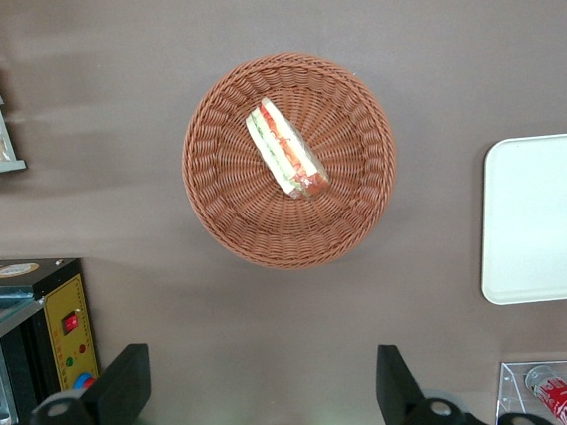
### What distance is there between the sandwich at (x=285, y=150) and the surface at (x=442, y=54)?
0.275 m

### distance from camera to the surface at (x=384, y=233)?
0.604 m

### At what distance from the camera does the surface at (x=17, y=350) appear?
0.516 m

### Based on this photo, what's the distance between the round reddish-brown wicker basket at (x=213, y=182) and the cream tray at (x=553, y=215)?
0.526 m

